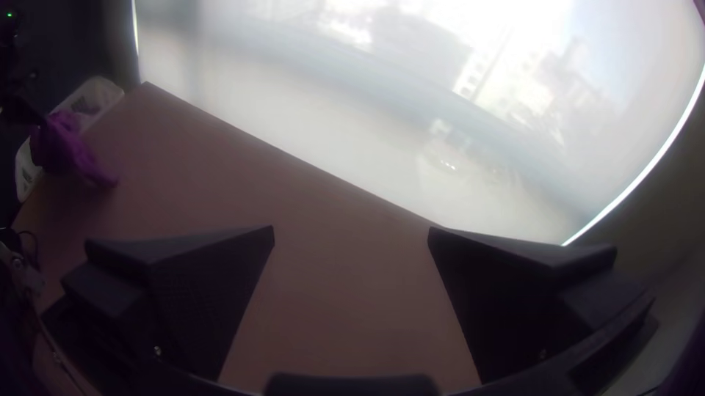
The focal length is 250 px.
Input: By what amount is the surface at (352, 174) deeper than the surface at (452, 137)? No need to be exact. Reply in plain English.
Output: Close to 0.18 m.
